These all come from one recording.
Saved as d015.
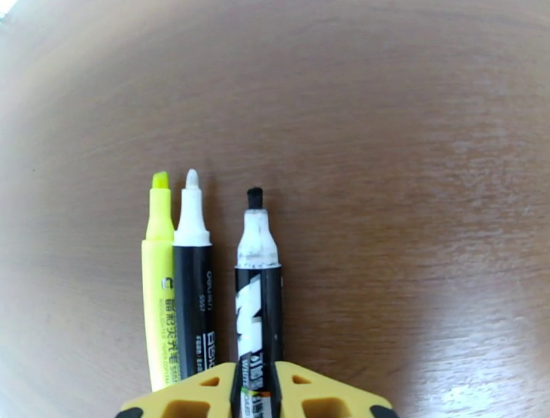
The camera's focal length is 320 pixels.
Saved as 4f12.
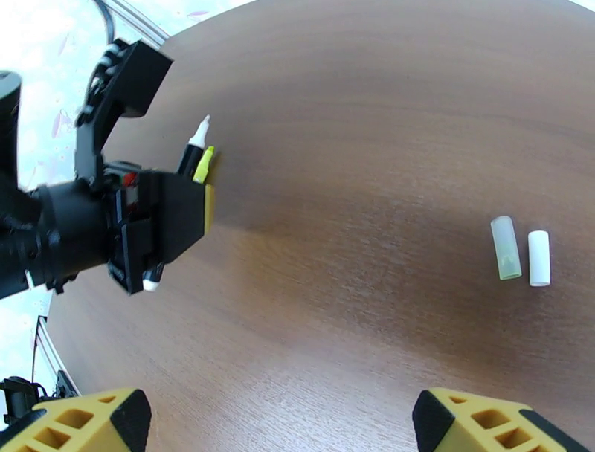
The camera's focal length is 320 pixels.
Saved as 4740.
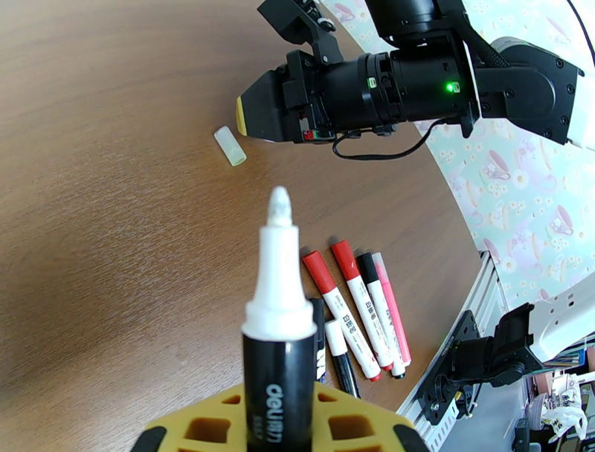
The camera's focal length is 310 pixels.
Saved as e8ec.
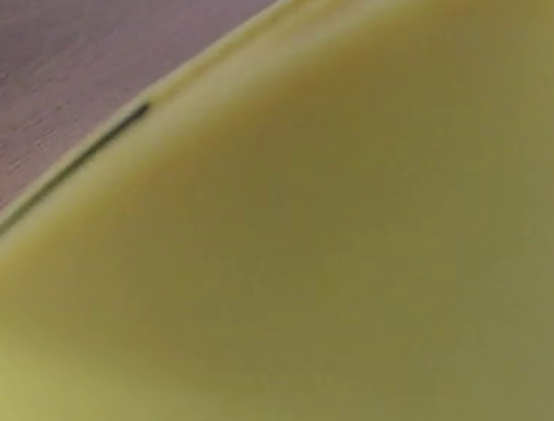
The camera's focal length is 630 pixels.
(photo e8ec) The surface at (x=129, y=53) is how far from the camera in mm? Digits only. 286
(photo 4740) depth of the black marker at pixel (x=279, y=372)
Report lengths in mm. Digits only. 54
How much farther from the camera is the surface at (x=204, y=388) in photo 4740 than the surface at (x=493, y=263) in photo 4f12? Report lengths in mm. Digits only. 40
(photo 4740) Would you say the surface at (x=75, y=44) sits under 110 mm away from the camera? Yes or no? No
